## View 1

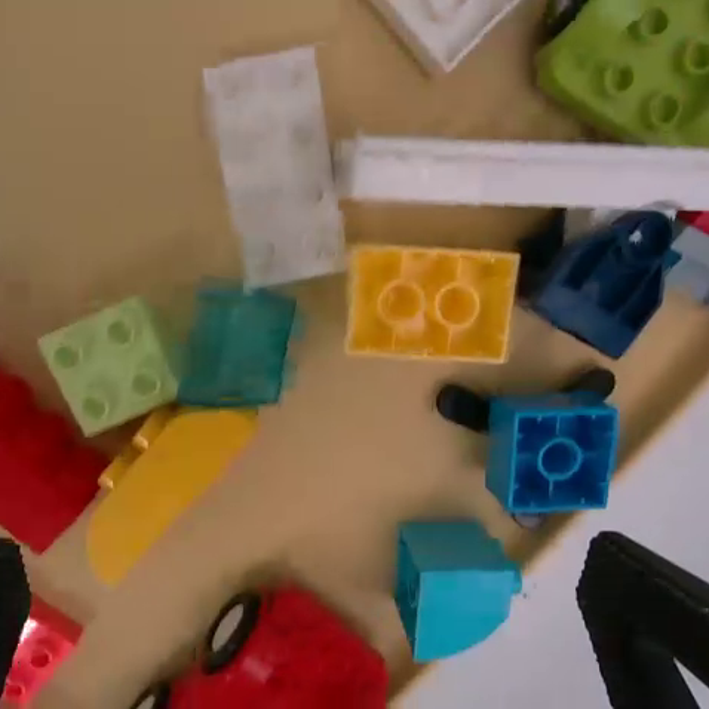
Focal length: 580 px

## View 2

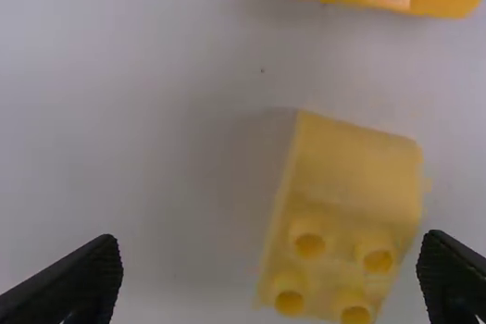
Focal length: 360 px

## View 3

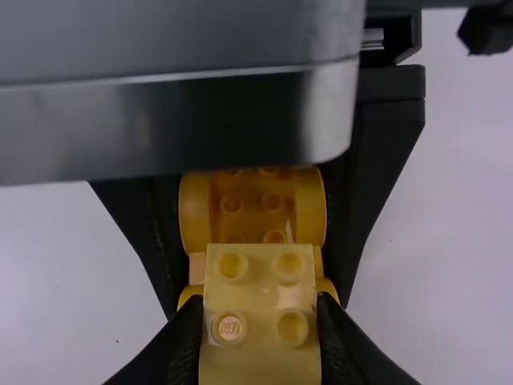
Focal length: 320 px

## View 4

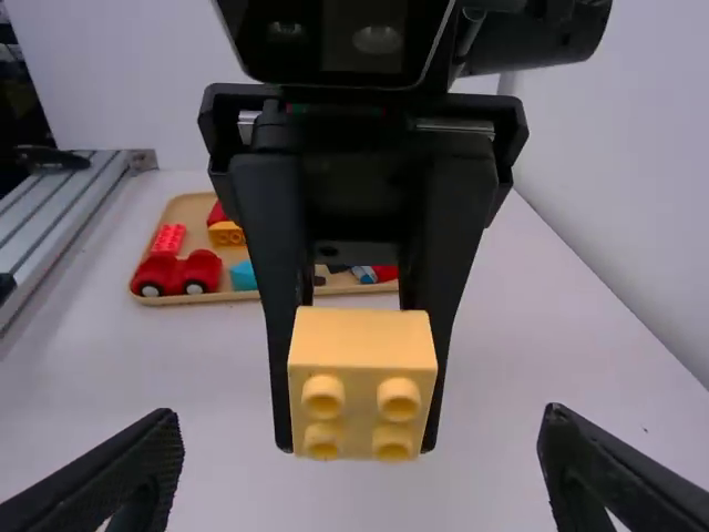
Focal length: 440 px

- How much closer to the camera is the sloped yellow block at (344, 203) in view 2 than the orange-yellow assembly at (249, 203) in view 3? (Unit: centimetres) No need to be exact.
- 3 centimetres
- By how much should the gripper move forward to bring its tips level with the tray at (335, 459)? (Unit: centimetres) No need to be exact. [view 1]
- 10 centimetres
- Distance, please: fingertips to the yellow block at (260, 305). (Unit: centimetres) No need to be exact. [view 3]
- 1 centimetre
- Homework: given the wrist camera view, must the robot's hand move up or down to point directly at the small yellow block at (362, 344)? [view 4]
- Up
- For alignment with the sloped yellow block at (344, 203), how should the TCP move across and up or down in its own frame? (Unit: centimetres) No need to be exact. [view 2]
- 2 centimetres right / 2 centimetres up
